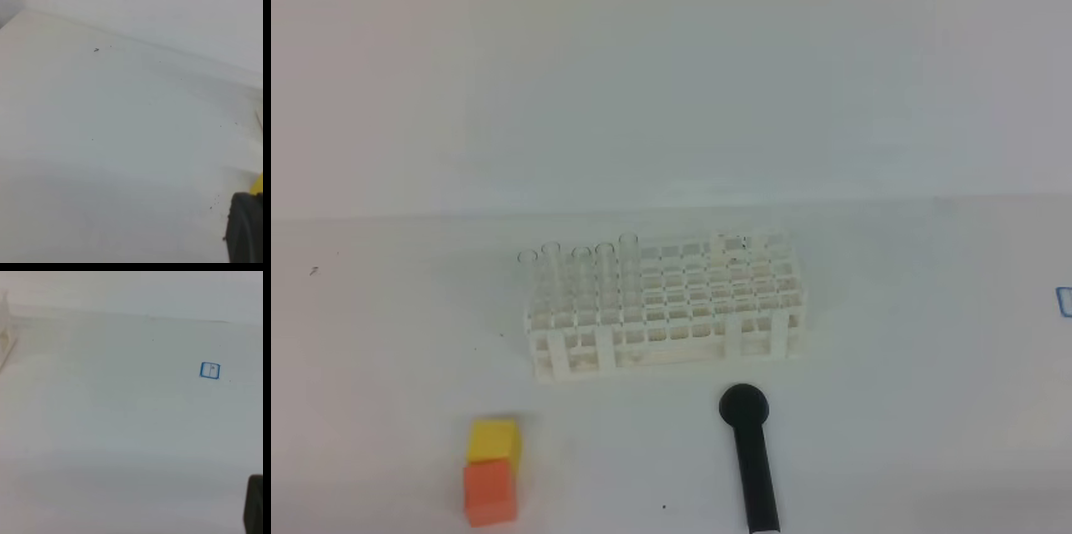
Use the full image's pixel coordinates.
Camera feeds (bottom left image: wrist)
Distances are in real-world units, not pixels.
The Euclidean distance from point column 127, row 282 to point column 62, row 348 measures 6 inches.
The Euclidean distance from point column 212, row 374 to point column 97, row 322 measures 7 inches.
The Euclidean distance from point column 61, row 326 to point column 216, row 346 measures 8 inches.
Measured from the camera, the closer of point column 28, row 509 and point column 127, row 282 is point column 28, row 509.
